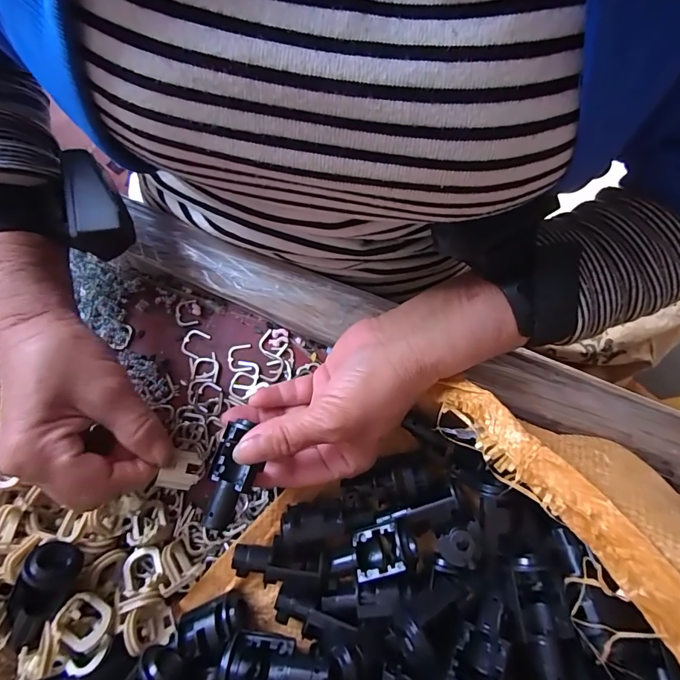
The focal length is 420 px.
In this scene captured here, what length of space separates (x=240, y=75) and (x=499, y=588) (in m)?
0.26

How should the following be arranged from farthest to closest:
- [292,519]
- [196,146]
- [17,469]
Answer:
[292,519]
[17,469]
[196,146]

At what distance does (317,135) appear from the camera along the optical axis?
147mm

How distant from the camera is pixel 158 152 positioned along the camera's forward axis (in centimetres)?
17.0

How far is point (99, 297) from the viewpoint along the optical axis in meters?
0.31

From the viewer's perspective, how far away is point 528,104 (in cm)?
13.5

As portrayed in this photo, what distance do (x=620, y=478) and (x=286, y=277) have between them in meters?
0.23

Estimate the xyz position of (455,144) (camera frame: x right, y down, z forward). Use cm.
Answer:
(4.2, -7.1, 14.3)

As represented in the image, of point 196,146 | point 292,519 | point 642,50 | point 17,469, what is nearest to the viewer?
point 642,50

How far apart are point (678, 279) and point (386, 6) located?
7.86 inches

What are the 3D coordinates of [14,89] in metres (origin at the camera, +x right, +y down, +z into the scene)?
(-0.196, -0.152, 0.243)

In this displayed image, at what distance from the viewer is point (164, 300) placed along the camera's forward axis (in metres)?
0.31

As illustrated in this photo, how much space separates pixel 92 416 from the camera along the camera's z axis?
222 millimetres

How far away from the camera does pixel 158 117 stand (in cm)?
15.0

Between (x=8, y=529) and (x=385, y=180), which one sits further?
(x=8, y=529)

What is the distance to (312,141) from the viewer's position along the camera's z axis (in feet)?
0.49

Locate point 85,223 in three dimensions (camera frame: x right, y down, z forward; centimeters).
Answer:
(-14.9, -7.0, 24.5)

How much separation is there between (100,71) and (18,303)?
134 millimetres

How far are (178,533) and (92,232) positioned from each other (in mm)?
190

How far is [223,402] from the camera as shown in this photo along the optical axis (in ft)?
0.97

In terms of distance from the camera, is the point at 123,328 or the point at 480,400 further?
the point at 123,328

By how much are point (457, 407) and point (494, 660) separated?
11.5 cm

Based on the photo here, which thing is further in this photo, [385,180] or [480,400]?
[480,400]
